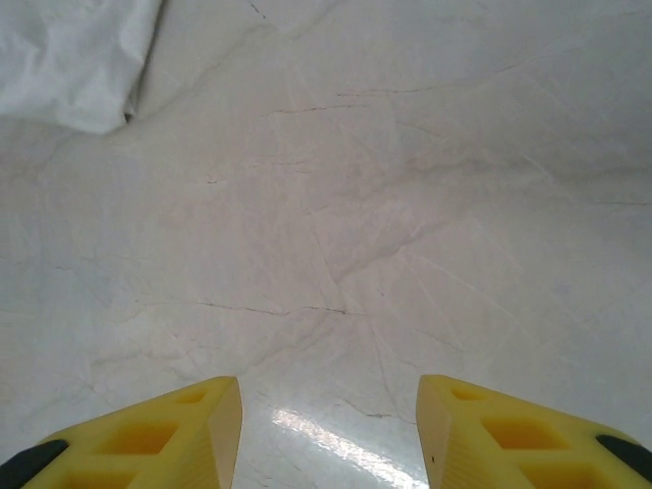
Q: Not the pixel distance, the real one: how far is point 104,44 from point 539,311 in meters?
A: My estimate is 0.329 m.
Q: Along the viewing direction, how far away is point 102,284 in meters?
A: About 0.316 m.
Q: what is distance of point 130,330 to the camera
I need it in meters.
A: Its depth is about 0.295 m.
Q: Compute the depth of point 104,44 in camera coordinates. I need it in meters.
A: Roughly 0.290 m from the viewpoint.
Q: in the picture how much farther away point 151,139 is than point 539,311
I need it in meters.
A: It's 0.133 m deeper.
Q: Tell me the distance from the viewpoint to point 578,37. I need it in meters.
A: About 0.165 m.
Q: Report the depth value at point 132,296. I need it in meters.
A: Maybe 0.296 m.
